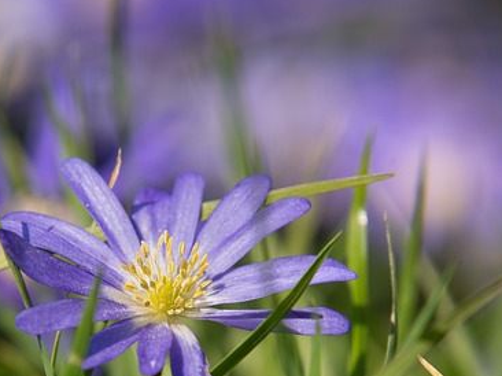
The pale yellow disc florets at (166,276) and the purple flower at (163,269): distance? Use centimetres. 0.2 cm
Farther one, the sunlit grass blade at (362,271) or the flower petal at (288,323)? The sunlit grass blade
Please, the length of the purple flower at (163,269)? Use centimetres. 3.7 cm
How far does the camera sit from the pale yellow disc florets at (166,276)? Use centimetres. 15.5 cm
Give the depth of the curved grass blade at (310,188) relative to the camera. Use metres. 0.161 m
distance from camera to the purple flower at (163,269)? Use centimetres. 15.7 cm
